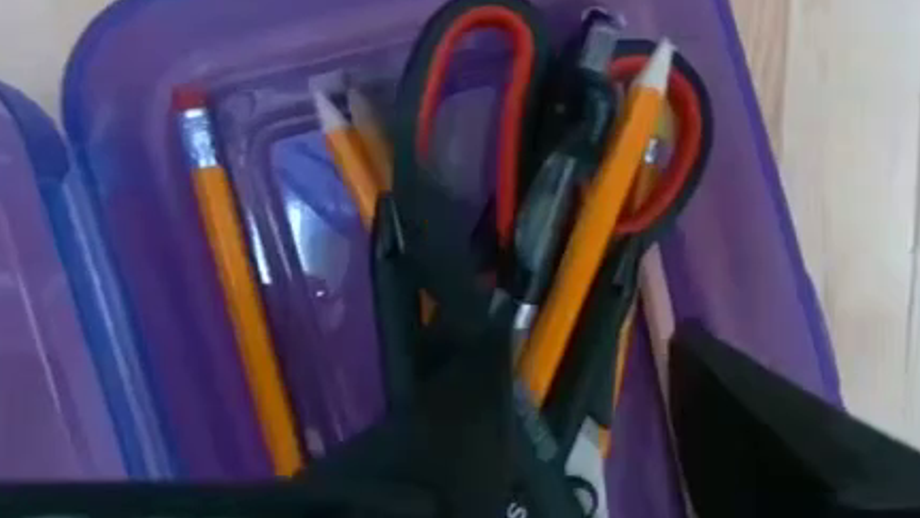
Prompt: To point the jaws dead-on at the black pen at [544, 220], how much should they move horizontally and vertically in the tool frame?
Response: Left: 0.008 meters, up: 0.009 meters.

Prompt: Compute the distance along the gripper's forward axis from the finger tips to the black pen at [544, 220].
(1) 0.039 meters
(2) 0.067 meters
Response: (1) 0.039 meters

